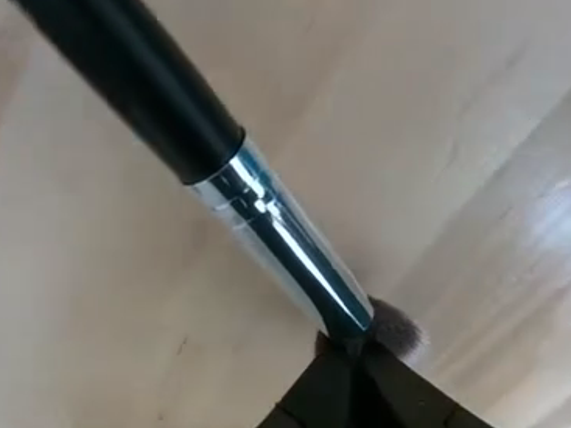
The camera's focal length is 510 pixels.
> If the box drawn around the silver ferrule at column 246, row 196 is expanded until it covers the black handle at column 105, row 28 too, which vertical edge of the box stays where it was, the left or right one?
Right.
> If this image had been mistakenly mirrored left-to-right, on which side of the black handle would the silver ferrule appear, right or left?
Left.
